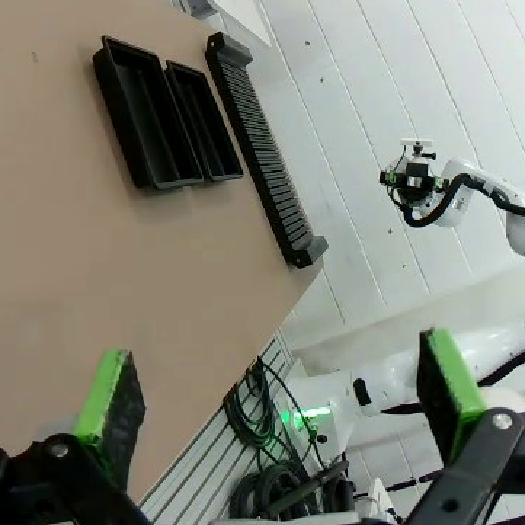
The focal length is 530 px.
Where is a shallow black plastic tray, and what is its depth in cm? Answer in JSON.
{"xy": [189, 86], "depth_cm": 80.5}
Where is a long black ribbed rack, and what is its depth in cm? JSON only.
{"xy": [229, 57], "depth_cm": 103.4}
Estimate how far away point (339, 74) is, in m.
2.156
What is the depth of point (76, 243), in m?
0.434
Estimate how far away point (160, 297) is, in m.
0.532
